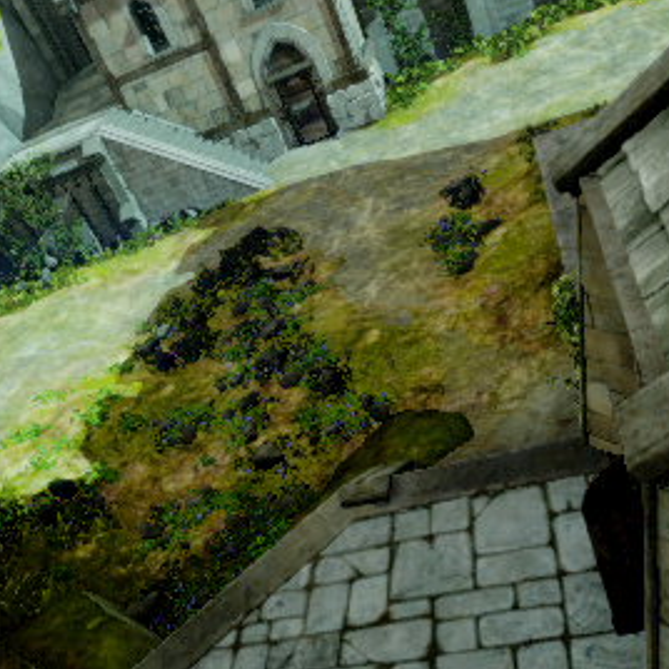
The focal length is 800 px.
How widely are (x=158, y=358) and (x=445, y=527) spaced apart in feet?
36.7

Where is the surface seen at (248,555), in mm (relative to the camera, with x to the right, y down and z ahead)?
(-1426, 3646, 12733)

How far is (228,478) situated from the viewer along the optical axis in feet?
48.6

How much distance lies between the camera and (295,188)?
87.6 ft

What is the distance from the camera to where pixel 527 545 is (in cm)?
946

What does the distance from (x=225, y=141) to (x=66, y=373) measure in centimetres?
1235

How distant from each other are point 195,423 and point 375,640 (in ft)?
28.2

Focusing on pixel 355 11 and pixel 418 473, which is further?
pixel 355 11

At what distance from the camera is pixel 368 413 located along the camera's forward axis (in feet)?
48.1

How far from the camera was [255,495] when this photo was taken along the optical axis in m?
14.1

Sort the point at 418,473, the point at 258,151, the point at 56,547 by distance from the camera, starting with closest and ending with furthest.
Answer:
the point at 418,473 → the point at 56,547 → the point at 258,151

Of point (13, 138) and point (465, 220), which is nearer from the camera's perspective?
point (465, 220)

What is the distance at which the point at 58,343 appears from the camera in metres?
22.6

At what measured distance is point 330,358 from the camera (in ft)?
55.3

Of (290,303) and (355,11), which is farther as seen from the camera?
(355,11)

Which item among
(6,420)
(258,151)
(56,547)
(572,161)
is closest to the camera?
(572,161)

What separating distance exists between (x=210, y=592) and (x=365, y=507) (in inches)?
129

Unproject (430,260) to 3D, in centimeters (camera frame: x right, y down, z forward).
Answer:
(219, -162, 1887)

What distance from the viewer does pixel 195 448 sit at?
16082mm

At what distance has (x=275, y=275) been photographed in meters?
21.2

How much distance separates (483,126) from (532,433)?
1453cm

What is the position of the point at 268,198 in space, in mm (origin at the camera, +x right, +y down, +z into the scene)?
(-2249, -4390, 26975)

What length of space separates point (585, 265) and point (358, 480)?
4.65m
